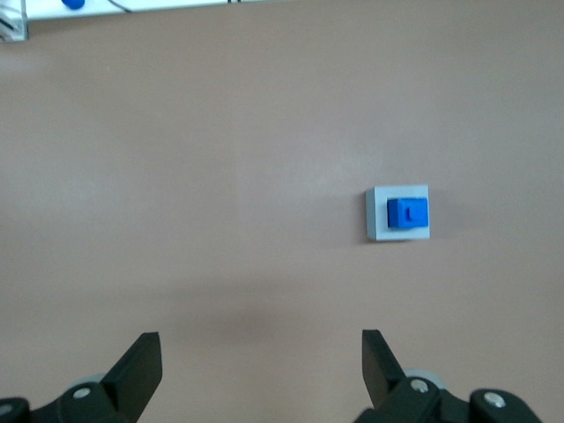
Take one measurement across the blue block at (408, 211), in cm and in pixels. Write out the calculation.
True size ≈ 4.6 cm
Edge pixels: (408, 198), (408, 228)
Size in pixels = 228 - 198 = 30 px
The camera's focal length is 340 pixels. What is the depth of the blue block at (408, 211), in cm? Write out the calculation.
Distance from the camera = focal length * true size / size in pixels = 340 * 4.6 / 30 = 52.1 cm
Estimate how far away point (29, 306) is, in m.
0.68
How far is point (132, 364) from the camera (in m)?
0.12
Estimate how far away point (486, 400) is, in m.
0.09
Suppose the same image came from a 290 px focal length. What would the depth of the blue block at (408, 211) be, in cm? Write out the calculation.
Distance from the camera = focal length * true size / size in pixels = 290 * 4.6 / 30 = 44.5 cm
